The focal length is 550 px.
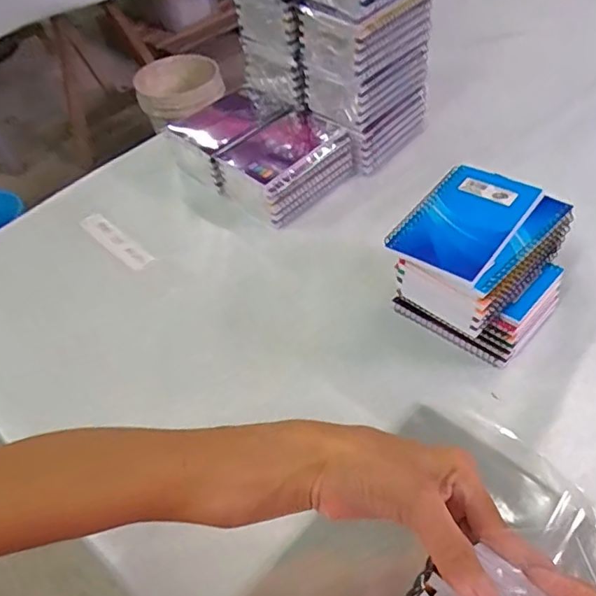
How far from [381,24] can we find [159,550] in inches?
22.42

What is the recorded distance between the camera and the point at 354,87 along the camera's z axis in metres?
0.649

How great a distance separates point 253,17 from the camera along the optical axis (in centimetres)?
70.0

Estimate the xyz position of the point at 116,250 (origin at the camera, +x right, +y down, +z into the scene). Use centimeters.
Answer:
(-20.8, -5.2, 67.8)

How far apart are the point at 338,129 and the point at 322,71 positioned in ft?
0.219

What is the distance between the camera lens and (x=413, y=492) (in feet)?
0.847

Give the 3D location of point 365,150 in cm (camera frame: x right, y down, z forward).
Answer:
(8.8, -17.9, 69.9)

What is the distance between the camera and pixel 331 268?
0.597 metres

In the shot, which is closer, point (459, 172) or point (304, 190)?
point (459, 172)

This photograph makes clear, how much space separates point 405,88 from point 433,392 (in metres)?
0.411

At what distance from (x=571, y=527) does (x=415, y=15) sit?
1.872 ft

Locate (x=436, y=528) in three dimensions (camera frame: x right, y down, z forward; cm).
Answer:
(6.8, 11.3, 25.0)

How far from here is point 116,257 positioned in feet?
2.207

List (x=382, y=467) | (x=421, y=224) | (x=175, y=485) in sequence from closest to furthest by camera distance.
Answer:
(x=382, y=467)
(x=175, y=485)
(x=421, y=224)

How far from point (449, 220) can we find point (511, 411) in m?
0.176

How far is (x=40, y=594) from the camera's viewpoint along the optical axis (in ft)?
4.074

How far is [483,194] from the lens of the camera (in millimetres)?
484

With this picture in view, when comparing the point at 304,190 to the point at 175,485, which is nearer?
the point at 175,485

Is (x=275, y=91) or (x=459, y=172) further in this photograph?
(x=275, y=91)

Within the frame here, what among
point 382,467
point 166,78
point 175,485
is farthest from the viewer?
point 166,78

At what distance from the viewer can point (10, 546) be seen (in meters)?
0.322

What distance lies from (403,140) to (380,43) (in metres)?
0.130

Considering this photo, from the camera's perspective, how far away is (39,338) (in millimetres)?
615
